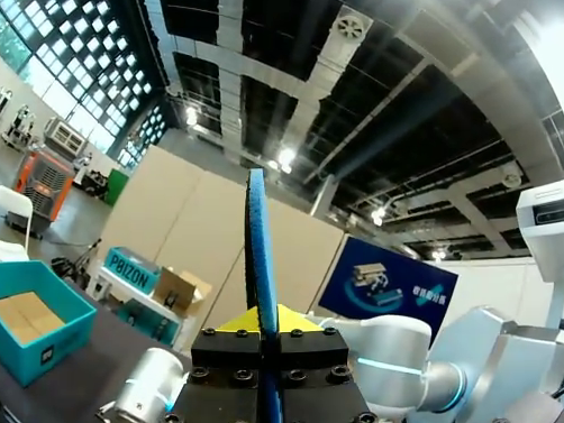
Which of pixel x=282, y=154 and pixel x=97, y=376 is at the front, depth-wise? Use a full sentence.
Comparing pixel x=282, y=154 with pixel x=97, y=376, the nearer to the camera is pixel x=97, y=376.
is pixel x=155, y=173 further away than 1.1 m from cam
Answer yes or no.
Yes
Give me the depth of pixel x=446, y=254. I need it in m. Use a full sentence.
Pixel x=446, y=254 sits 7.06 m from the camera.
